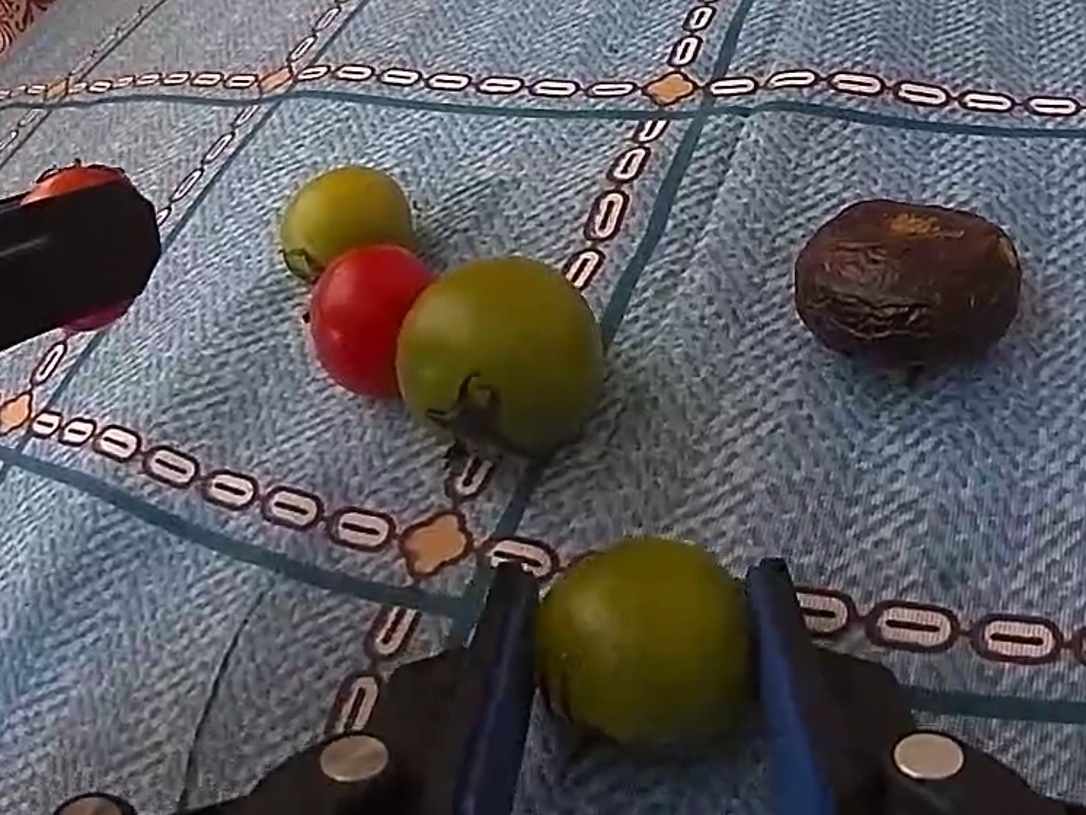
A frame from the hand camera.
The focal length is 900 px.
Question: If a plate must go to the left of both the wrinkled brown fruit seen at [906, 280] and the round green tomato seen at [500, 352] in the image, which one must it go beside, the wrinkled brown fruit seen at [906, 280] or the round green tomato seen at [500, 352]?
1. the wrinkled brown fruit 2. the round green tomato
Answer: 2. the round green tomato

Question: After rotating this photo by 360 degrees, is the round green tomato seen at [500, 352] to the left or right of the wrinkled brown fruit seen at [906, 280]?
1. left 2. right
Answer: 1. left

